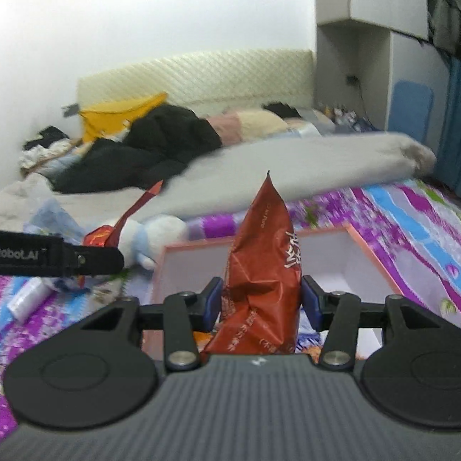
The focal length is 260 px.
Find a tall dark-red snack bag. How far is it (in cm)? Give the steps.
Location: (262, 277)
Opposite edges: (228, 260), (300, 279)
Span in the image = sqrt((300 - 228)**2 + (279 - 260)**2) = 74 px
True span ~ 3.9 cm
Depth = focal length * true span / span in the image = 260 * 3.9 / 74 = 13.7 cm
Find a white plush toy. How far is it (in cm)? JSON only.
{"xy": [142, 242], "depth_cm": 50.1}
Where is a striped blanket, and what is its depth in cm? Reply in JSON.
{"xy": [442, 258], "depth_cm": 52.2}
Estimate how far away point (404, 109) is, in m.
1.520
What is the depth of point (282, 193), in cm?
71.2
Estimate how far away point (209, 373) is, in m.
0.051
